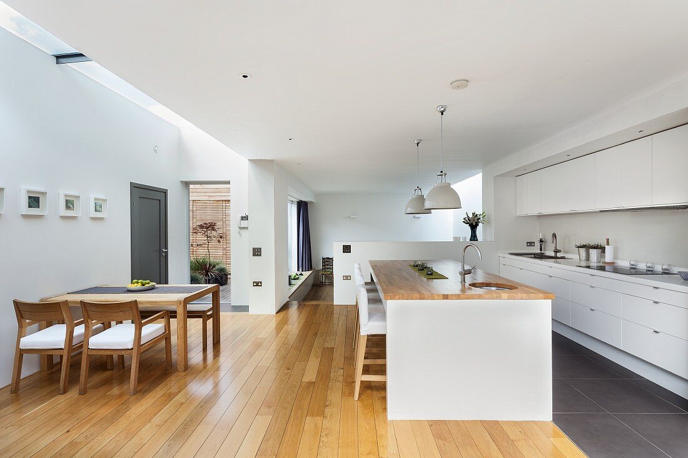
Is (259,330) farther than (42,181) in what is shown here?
Yes

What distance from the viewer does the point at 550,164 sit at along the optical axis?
494cm

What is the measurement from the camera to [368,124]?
3691 millimetres

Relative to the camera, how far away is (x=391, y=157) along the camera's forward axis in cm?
542

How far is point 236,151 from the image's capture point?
5.05 m

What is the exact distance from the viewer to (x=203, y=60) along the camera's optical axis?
2260mm

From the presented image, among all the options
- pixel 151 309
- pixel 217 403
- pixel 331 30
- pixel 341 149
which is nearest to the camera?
pixel 331 30

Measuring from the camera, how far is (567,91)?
2828mm

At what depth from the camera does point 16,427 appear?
243cm

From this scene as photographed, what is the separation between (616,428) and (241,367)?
301 cm

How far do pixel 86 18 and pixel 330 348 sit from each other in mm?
3470

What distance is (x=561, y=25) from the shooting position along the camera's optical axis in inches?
74.5

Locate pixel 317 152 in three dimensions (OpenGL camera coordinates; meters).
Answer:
(-0.37, 1.07, -5.04)

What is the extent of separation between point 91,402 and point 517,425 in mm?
3159

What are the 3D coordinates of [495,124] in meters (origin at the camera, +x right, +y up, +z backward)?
(1.57, 1.08, -3.75)

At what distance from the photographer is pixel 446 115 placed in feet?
11.2

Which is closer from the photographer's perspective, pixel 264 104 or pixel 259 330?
pixel 264 104

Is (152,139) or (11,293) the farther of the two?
(152,139)

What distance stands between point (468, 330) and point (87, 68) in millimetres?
4858

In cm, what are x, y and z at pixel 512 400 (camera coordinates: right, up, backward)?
(118, -120, -253)

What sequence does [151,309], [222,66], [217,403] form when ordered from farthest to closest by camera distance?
[151,309]
[217,403]
[222,66]

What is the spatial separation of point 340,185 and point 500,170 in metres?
4.12

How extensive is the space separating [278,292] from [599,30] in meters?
5.01
